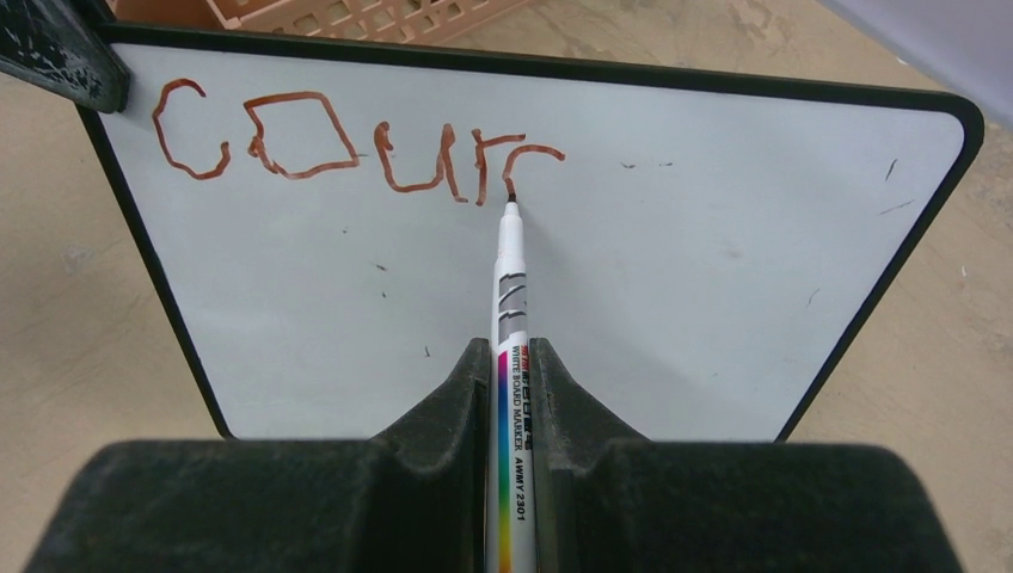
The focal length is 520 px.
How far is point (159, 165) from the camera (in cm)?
17.6
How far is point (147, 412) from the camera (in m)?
0.295
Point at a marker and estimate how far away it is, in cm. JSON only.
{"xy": [515, 546], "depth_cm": 9.8}
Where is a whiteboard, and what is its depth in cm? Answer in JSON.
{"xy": [736, 202], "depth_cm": 19.0}
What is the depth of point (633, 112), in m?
0.170
